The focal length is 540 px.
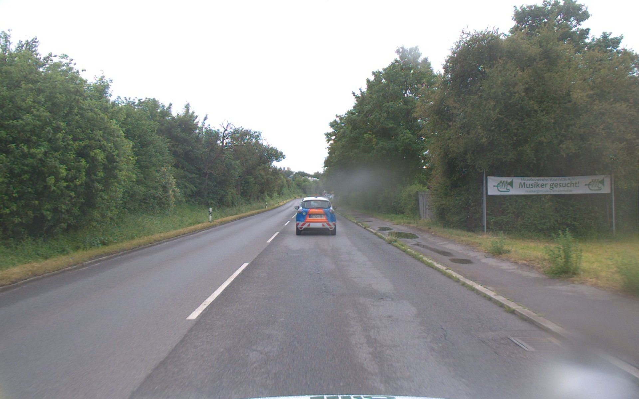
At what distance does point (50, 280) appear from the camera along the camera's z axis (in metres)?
11.7

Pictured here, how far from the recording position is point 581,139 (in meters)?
20.3

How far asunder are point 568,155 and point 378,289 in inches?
546

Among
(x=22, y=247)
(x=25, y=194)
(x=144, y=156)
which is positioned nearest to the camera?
(x=25, y=194)

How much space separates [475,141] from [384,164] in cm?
2825

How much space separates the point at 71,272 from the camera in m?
12.8

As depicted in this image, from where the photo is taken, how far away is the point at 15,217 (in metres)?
16.2

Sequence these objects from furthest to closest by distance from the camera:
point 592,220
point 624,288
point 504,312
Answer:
point 592,220 → point 624,288 → point 504,312

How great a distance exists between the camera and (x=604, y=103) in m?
19.4

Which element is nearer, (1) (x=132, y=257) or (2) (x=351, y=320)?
(2) (x=351, y=320)

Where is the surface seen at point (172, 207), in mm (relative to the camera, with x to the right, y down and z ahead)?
(-10786, 748, 38070)

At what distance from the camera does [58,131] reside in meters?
16.8

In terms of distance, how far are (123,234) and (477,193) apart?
15051 mm

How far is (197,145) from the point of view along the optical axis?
49807 mm

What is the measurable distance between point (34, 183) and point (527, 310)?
14733 millimetres

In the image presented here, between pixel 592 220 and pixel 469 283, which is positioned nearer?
pixel 469 283

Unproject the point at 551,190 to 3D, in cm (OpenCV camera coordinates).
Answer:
(886, -24, 2094)

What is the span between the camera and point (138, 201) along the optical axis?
3227 cm

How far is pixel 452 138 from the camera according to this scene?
20.4 meters

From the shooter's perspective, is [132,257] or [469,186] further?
[469,186]

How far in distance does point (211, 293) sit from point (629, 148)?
17.6 meters

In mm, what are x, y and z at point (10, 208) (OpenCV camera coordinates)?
(-9309, 338, 15897)

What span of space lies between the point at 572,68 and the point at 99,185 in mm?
18136
